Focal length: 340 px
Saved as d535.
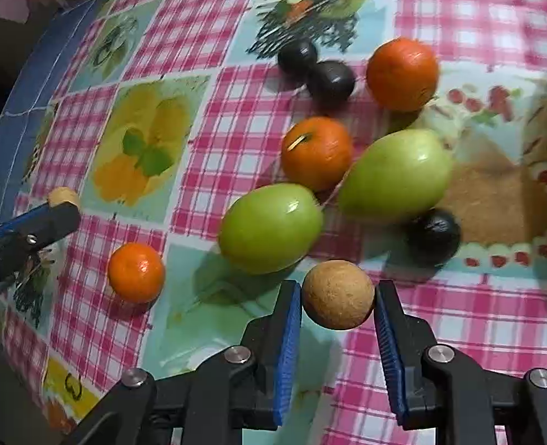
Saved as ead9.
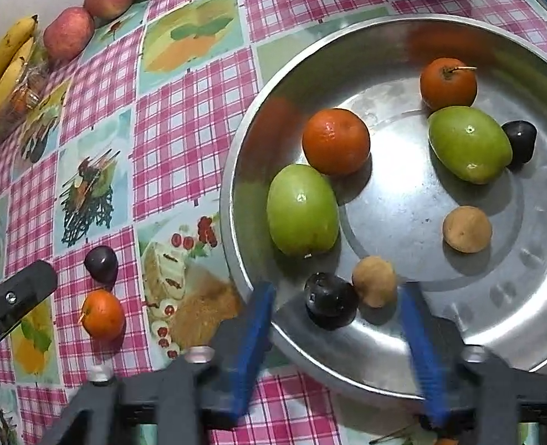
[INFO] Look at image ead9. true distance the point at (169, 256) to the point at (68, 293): 127 mm
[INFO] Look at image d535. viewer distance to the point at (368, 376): 141 mm
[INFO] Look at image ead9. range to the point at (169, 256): 233 mm
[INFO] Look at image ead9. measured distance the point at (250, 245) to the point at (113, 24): 398 mm
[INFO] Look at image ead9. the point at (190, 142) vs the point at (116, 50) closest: the point at (190, 142)
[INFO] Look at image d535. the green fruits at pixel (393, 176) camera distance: 129 mm
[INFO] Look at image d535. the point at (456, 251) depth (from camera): 132 mm
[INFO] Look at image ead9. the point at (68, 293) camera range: 266 mm
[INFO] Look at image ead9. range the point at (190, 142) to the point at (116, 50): 205 mm
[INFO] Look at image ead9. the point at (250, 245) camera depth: 184 mm
